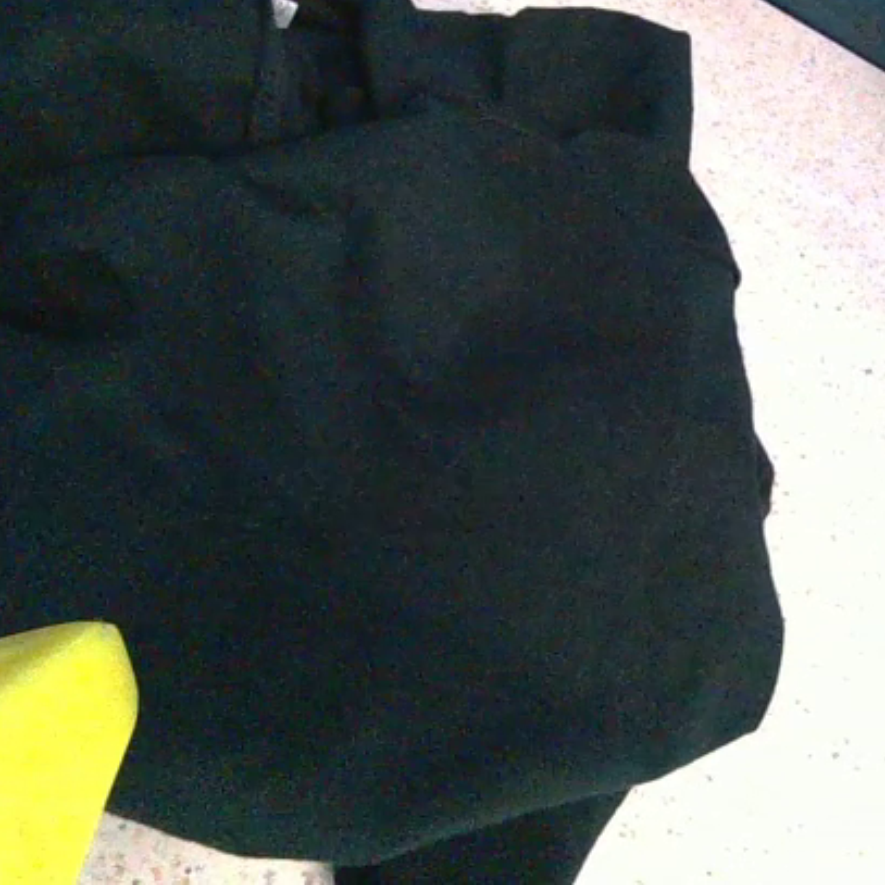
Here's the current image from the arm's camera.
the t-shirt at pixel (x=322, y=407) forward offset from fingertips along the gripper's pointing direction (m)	0.10
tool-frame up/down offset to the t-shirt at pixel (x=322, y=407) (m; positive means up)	-0.02
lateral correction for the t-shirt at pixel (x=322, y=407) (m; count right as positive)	-0.05
